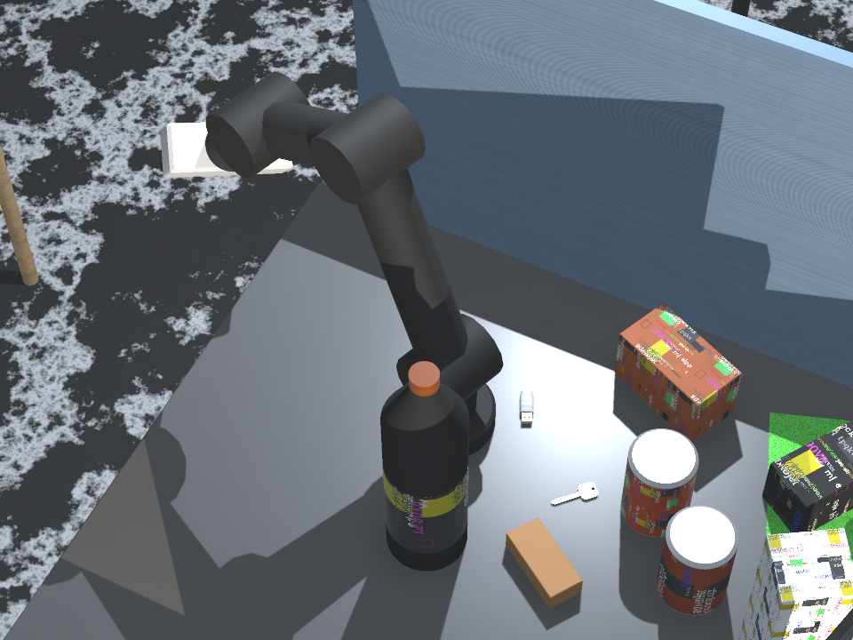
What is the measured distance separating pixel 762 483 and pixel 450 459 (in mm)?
420

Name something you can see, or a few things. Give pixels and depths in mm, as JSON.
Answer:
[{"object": "block", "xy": [544, 563], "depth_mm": 2014}, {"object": "key", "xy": [582, 492], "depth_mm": 2091}]

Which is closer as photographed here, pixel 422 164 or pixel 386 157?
pixel 386 157

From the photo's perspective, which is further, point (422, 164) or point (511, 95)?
point (422, 164)

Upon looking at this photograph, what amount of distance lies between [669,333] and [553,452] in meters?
0.186

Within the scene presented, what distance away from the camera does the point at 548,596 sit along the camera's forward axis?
1.994 meters

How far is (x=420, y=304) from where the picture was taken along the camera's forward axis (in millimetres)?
1974

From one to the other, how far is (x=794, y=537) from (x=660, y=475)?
0.200m

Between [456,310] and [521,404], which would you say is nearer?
[456,310]

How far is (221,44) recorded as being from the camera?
12.381 ft

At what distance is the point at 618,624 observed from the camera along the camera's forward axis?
2.000 m

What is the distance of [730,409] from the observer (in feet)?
7.030

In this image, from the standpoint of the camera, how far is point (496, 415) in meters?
2.154

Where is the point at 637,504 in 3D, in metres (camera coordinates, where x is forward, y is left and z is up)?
(2.019, -0.224, -0.195)

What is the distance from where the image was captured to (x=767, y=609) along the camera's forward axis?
1843 mm

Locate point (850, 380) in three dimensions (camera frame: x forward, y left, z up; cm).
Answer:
(237.1, -52.8, -7.5)

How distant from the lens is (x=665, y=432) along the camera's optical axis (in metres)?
2.009

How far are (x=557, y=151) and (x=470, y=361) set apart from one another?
387 mm
